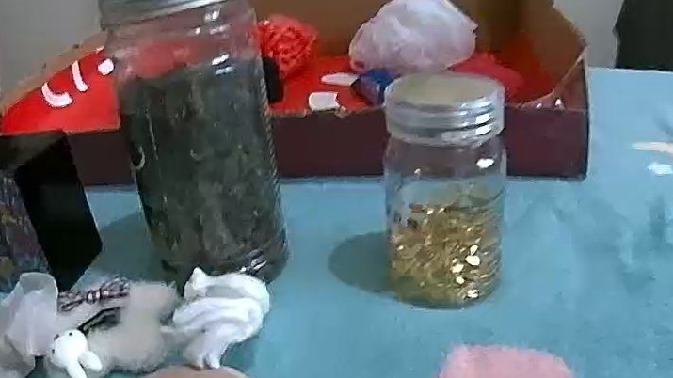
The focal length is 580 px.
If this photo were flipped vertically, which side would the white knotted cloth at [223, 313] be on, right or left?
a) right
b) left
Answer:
b
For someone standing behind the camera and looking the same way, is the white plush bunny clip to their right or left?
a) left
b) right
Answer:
a
